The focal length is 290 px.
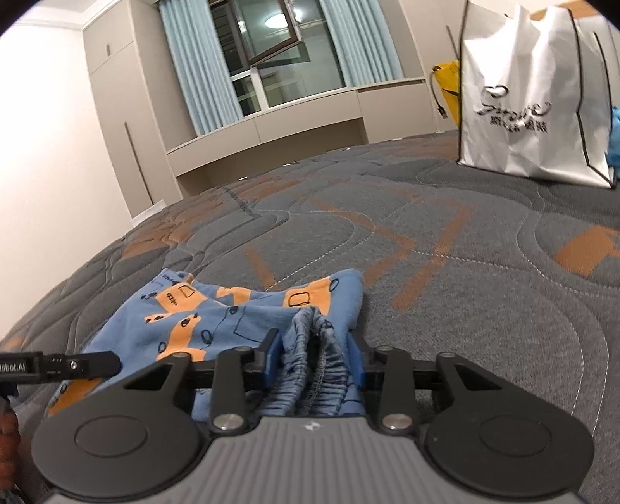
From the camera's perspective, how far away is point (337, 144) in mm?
1875

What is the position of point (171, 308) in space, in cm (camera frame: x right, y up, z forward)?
(-11.3, -3.0, 20.5)

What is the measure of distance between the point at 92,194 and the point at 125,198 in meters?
0.342

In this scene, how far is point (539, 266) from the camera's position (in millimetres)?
183

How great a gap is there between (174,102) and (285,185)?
191.7cm

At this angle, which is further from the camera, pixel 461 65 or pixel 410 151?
pixel 410 151

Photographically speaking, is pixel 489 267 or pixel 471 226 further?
pixel 471 226

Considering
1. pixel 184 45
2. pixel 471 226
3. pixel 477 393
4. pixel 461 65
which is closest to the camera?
pixel 477 393

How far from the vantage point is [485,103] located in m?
0.360

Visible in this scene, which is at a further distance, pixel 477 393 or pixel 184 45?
pixel 184 45

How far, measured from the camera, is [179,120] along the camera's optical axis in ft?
6.364

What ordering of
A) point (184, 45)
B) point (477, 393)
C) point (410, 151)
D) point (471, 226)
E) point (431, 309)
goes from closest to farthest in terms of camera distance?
point (477, 393) → point (431, 309) → point (471, 226) → point (410, 151) → point (184, 45)

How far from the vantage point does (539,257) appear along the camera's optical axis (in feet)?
0.632

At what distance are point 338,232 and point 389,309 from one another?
0.590 feet

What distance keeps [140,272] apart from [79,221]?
1.710 m

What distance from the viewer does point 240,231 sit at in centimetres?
48.2

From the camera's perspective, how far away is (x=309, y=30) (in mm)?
1903

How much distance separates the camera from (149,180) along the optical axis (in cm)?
185.6

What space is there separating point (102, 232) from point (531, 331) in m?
2.336

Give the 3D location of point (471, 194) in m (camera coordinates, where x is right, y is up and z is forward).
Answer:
(0.218, 0.105, 0.350)

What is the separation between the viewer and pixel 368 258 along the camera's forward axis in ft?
0.900

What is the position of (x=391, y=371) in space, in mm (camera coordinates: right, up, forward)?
(23, -31, 81)

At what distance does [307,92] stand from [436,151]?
6.330 ft
